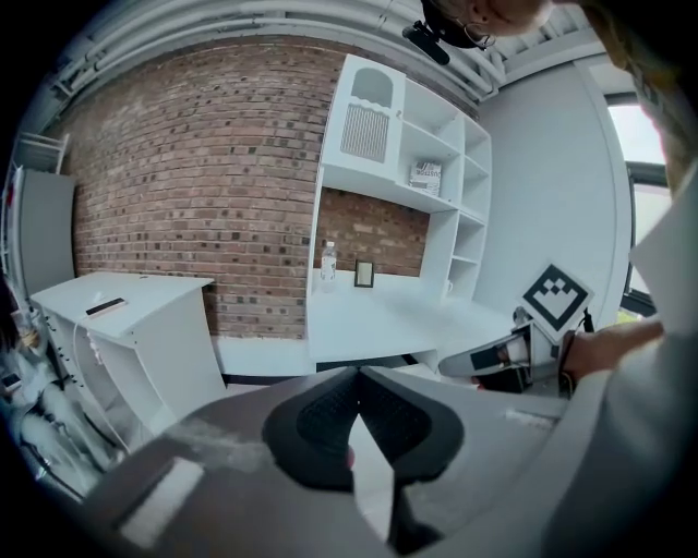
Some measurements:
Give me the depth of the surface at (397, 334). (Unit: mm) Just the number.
444

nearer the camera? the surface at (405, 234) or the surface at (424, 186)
surface at (424, 186)

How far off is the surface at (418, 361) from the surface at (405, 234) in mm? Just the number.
757

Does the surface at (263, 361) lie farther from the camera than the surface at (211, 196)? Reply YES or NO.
YES

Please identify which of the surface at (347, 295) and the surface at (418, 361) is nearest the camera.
surface at (418, 361)

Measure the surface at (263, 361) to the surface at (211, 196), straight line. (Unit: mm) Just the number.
1010

